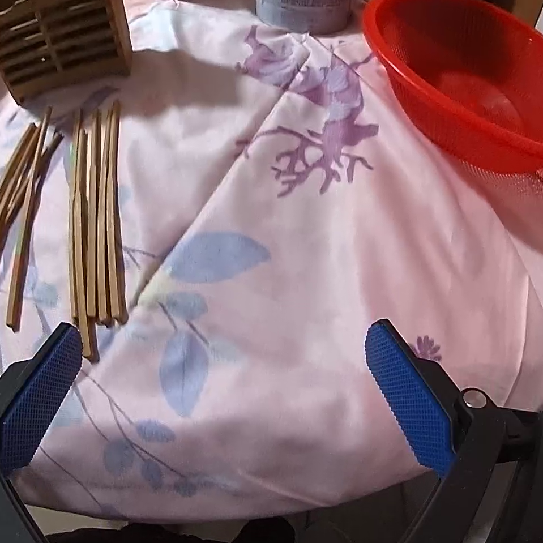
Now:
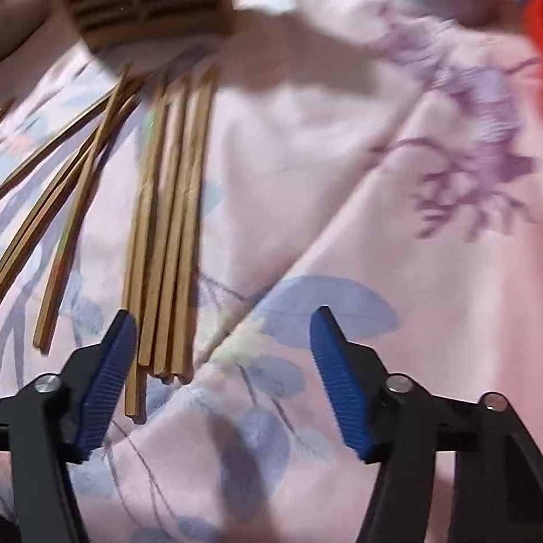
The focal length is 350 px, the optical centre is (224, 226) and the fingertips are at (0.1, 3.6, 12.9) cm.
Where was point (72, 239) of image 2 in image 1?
[25, 244]
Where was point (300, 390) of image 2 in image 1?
[205, 311]
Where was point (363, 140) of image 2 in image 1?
[232, 137]
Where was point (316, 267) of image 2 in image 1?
[202, 228]
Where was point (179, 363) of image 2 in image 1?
[117, 310]
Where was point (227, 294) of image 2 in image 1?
[142, 255]
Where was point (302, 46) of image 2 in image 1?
[184, 75]
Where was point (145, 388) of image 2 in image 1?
[95, 335]
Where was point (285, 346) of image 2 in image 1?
[189, 283]
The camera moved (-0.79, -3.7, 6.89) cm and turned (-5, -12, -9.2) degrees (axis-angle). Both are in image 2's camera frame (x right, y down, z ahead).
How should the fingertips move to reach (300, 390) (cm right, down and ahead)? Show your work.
Same point in image 1: (205, 311)
Lens distortion: too large to triangulate
Estimated depth ≈ 13.8 cm
Right of the camera ≈ 3.3 cm
Down from the camera ≈ 7.2 cm
Offset = (right, down, depth) − fingertips = (3.3, 7.2, 13.8) − (0.1, 3.6, 12.9) = (3.2, 3.6, 0.9) cm
Between the fingers? no
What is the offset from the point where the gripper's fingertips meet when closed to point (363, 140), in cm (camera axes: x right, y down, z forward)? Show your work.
Same point in image 1: (232, 137)
Lens distortion: too large to triangulate
Estimated depth ≈ 19.1 cm
Right of the camera ≈ 8.3 cm
Down from the camera ≈ -5.1 cm
Offset = (right, down, depth) − fingertips = (8.3, -5.1, 19.1) − (0.1, 3.6, 12.9) = (8.2, -8.7, 6.2) cm
Between the fingers? no
